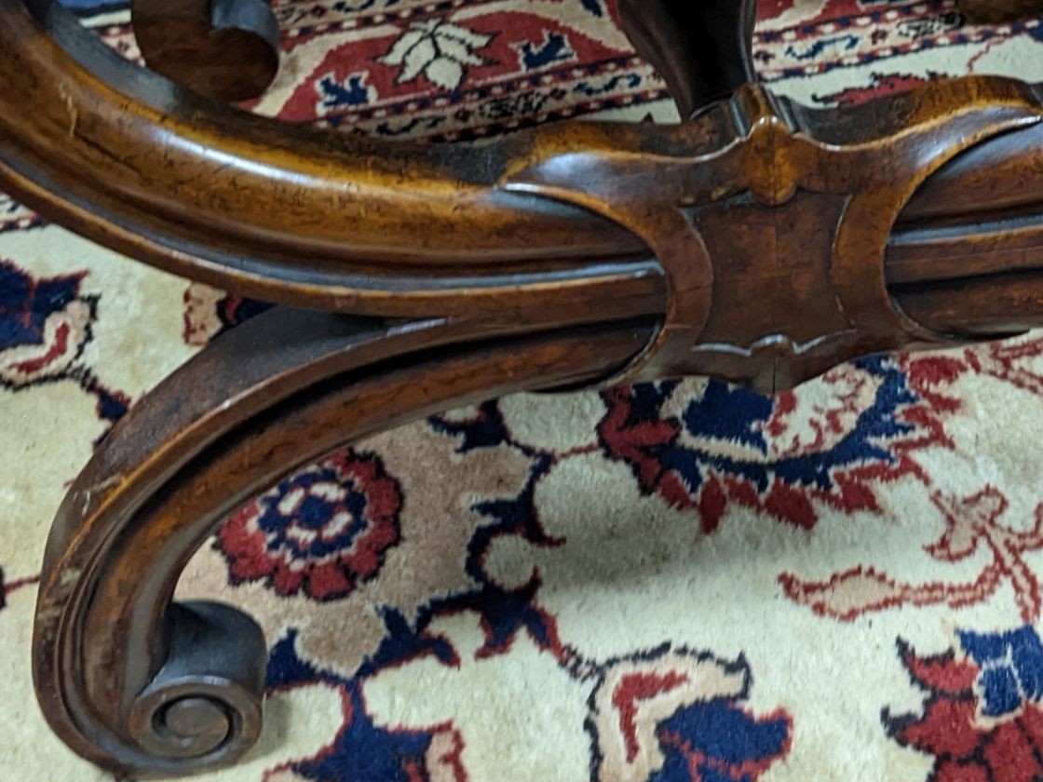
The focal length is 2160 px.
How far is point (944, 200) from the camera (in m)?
0.542
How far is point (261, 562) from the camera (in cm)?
69.0
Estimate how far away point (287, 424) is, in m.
0.566
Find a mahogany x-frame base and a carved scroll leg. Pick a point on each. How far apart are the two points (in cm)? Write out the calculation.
Mahogany x-frame base: at (738, 168), depth ≈ 52.7 cm
Carved scroll leg: at (215, 466), depth ≈ 56.5 cm
Offset in the image plane ≈ 15.7 cm
Depth offset = 56.5 − 52.7 = 3.8 cm
Total distance = √(offset in the image plane² + depth offset²) = √(15.7² + 3.8²) = 16.2 cm
